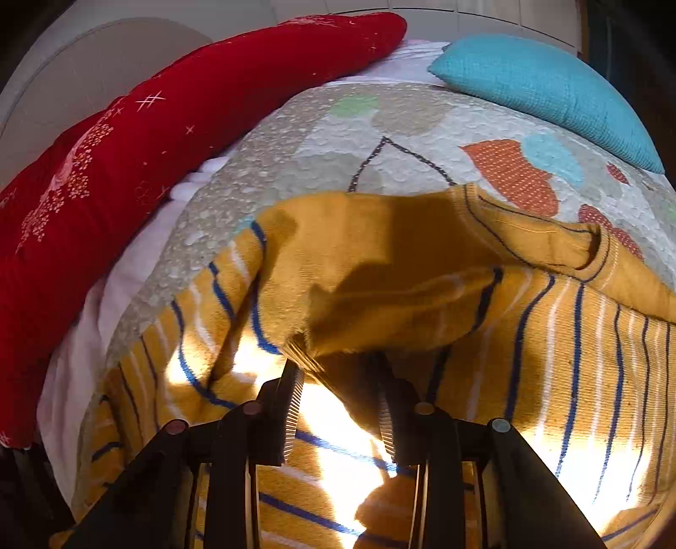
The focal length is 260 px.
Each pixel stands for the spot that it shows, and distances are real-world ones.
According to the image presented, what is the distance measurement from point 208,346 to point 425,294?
0.12 m

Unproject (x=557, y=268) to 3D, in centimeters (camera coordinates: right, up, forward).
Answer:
(14.9, 1.5, 12.5)

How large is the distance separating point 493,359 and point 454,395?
0.03 metres

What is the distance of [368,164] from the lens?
22.5cm

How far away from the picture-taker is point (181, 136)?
9.44 inches

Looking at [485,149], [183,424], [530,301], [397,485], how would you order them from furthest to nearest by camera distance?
1. [485,149]
2. [530,301]
3. [397,485]
4. [183,424]

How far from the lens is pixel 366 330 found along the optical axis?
116 mm

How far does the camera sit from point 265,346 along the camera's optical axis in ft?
0.47

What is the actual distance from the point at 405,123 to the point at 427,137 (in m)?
0.04

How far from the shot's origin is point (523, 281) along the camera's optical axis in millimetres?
121

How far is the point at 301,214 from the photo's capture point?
0.18 m

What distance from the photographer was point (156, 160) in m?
0.23

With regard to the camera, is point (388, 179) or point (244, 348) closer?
point (244, 348)

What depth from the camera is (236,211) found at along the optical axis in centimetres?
21.7

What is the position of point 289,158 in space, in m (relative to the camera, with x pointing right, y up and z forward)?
(-0.047, 0.140, 0.247)

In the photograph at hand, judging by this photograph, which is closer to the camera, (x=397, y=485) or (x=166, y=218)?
(x=397, y=485)

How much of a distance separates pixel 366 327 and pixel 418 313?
0.087 ft

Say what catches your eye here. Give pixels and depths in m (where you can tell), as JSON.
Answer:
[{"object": "turquoise pillow", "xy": [545, 89]}, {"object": "neckline", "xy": [592, 249]}, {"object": "yellow striped sweater", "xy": [549, 338], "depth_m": 0.096}]
